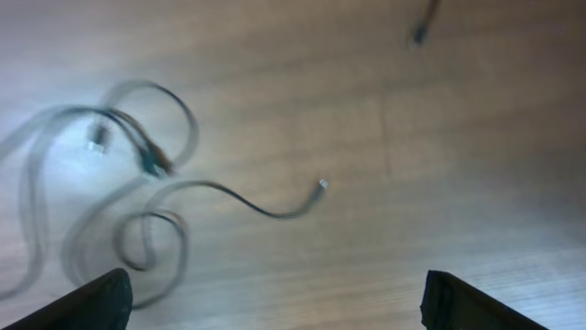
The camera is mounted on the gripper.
Pick the nearer of pixel (x=522, y=322) and pixel (x=210, y=111).
Pixel (x=522, y=322).
Estimate how far from the lens pixel (x=156, y=135) is.
About 0.395 m.
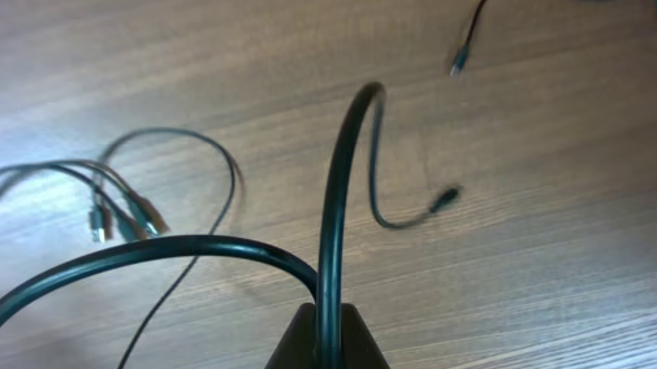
Estimate how far from the lens pixel (x=586, y=254) is.
About 0.392 m.
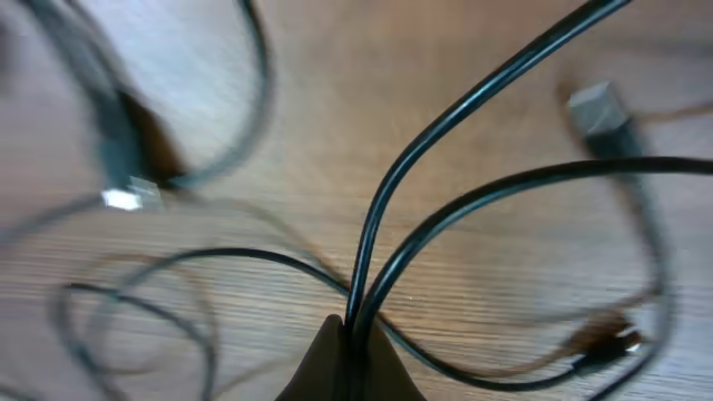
Estimate how far from the lens pixel (x=298, y=212) is.
About 0.149 m.
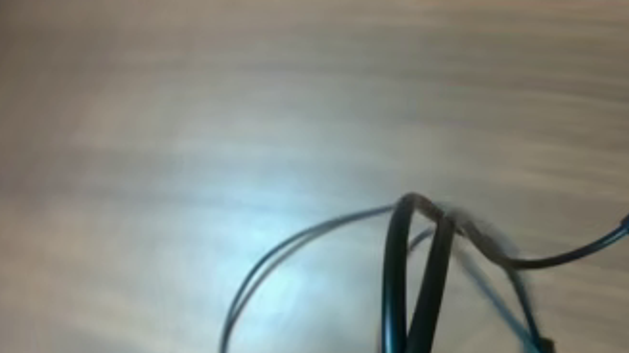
Estimate how far from the lens pixel (x=405, y=6) is.
About 0.581 m.
